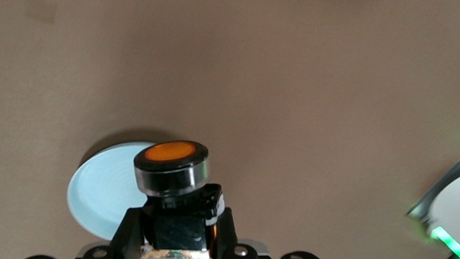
Prompt: Depth estimate for the orange switch, please. Give it in centimetres. Format: JSON
Response: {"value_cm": 14.5}

Prompt: Depth estimate for the pale blue plate, please. Give it in centimetres. Format: JSON
Response: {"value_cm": 45.2}

Prompt: Does the orange switch measure less than 5 cm from side to side? Format: JSON
Response: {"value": true}

